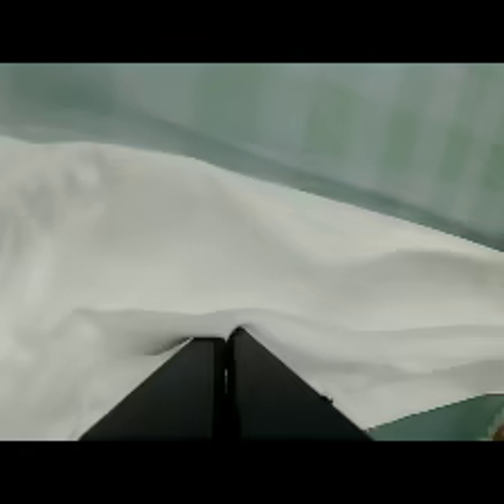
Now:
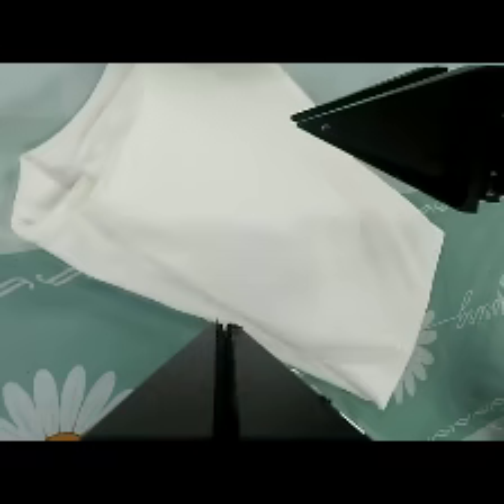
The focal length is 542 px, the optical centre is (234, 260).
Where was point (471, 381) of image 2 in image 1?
out of view
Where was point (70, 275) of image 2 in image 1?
out of view
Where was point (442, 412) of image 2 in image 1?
out of view
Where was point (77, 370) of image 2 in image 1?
out of view
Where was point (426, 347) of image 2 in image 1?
out of view
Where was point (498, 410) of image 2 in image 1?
out of view
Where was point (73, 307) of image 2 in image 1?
out of view
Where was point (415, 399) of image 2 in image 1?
out of view
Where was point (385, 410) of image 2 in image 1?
out of view
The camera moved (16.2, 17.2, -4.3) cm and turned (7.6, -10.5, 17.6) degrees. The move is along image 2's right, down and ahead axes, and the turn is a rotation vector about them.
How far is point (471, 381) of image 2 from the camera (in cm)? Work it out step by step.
Match in image 1: out of view, so can't triangulate
Depth ≈ 55.8 cm
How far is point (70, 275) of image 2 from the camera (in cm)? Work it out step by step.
Match in image 1: out of view, so can't triangulate
Depth ≈ 32.7 cm
